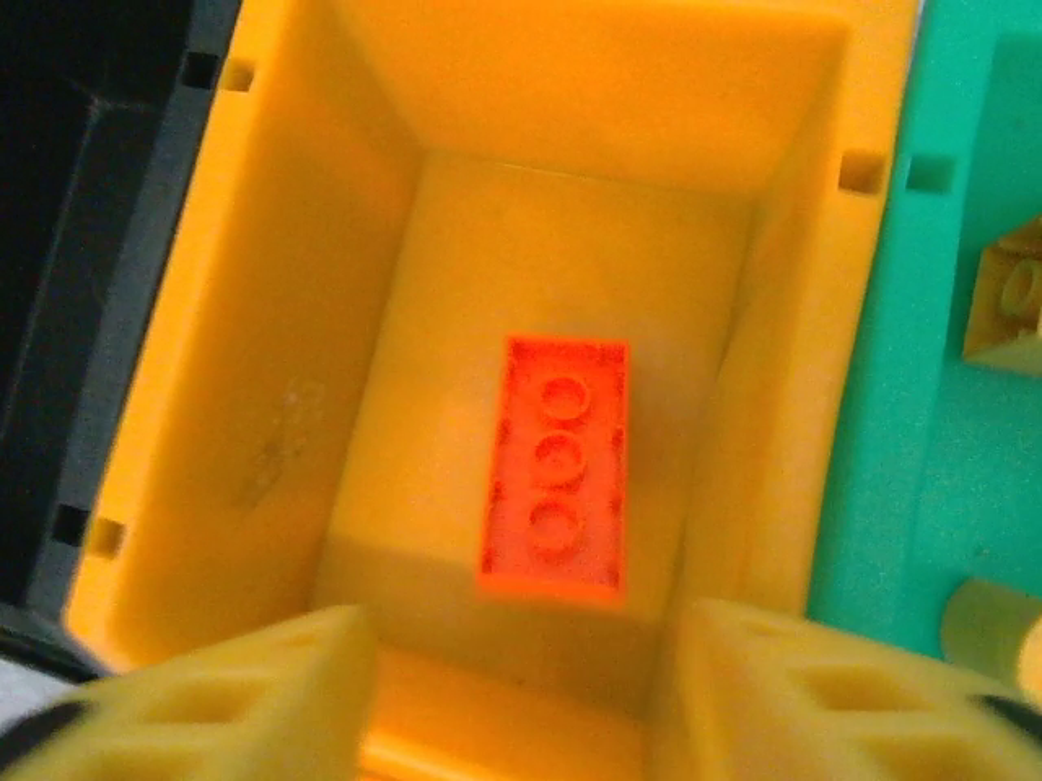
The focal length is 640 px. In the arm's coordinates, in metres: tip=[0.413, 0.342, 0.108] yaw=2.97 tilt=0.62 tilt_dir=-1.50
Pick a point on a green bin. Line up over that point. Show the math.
Green bin: pixel (912, 409)
Going straight down, the gripper lands at: (561, 591)
Offset right in the image ≈ 0.058 m
Offset up in the image ≈ 0.030 m
Image right, in the arm's axes = (cos(yaw), sin(yaw)) = (cos(2.97), sin(2.97)) = (-0.985, 0.171)
Image up, in the arm's axes = (-sin(yaw), cos(yaw)) = (-0.171, -0.985)
Move = offset right * image right + offset up * image up = 0.058 * (-0.985, 0.171) + 0.030 * (-0.171, -0.985) = (-0.062, -0.020) m
Goal = tip + move = (0.413, 0.342) + (-0.062, -0.020) = (0.351, 0.322) m
Length of the move = sqrt((-0.062)^2 + (-0.020)^2) = 0.065 m
Lined up already (within 0.02 m)? 0.065 >= 0.02, so no
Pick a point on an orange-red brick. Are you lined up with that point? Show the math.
Orange-red brick: pixel (554, 464)
Going straight down, the gripper lands at: (561, 591)
Offset right in the image ≈ 0.000 m
Offset up in the image ≈ 0.026 m
Image right, in the arm's axes = (cos(yaw), sin(yaw)) = (cos(2.97), sin(2.97)) = (-0.985, 0.171)
Image up, in the arm's axes = (-sin(yaw), cos(yaw)) = (-0.171, -0.985)
Move = offset right * image right + offset up * image up = 0.000 * (-0.985, 0.171) + 0.026 * (-0.171, -0.985) = (-0.004, -0.026) m
Goal = tip + move = (0.413, 0.342) + (-0.004, -0.026) = (0.409, 0.316) m
Length of the move = sqrt((-0.004)^2 + (-0.026)^2) = 0.026 m
Lined up (within 0.02 m)? 0.026 >= 0.02, so no
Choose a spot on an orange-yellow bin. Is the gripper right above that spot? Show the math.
Orange-yellow bin: pixel (214, 326)
Going straight down, the gripper lands at: (561, 591)
Offset right in the image ≈ -0.060 m
Offset up in the image ≈ 0.052 m
Image right, in the arm's axes = (cos(yaw), sin(yaw)) = (cos(2.97), sin(2.97)) = (-0.985, 0.171)
Image up, in the arm's axes = (-sin(yaw), cos(yaw)) = (-0.171, -0.985)
Move = offset right * image right + offset up * image up = -0.060 * (-0.985, 0.171) + 0.052 * (-0.171, -0.985) = (0.050, -0.061) m
Goal = tip + move = (0.413, 0.342) + (0.050, -0.061) = (0.463, 0.281) m
Length of the move = sqrt(0.050^2 + (-0.061)^2) = 0.079 m
Lined up (within 0.02 m)? 0.079 >= 0.02, so no
